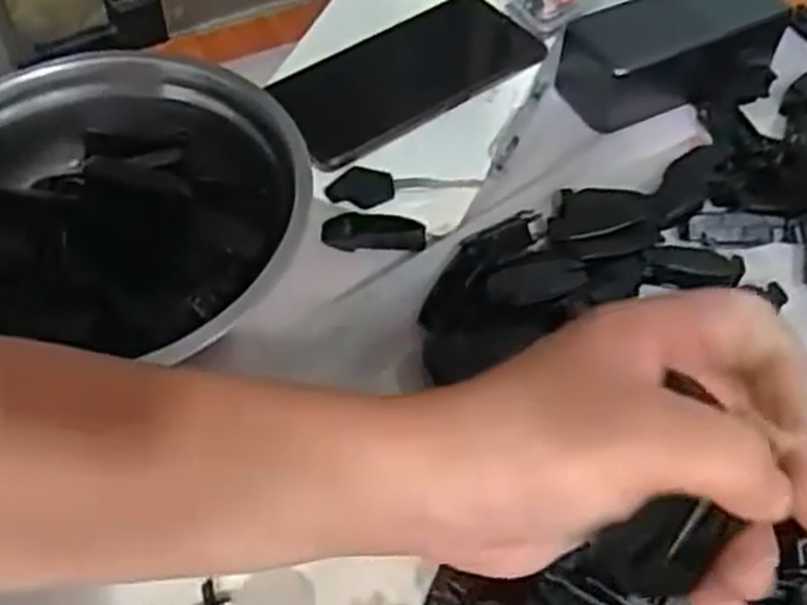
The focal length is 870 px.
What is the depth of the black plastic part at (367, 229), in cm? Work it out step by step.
Edges: (321, 231), (427, 233)
True span ≈ 5.6 cm
Apparent span = sqrt((427 - 321)^2 + (233 - 231)^2) = 106 px
Distance = focal length * true span / apparent span = 870 * 5.6 / 106 = 46.0 cm
